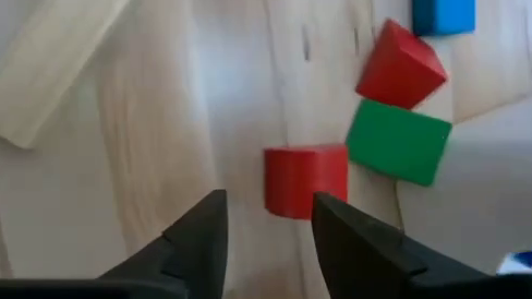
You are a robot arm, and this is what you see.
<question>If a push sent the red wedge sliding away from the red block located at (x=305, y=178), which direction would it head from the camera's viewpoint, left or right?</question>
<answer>Right.</answer>
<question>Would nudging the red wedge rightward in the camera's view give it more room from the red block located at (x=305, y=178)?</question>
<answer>Yes.</answer>
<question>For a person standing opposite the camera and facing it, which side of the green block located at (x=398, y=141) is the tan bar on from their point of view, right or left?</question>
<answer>Right.</answer>
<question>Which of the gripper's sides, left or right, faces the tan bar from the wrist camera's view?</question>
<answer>Left.</answer>
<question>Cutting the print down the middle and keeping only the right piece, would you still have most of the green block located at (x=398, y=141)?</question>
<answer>Yes.</answer>
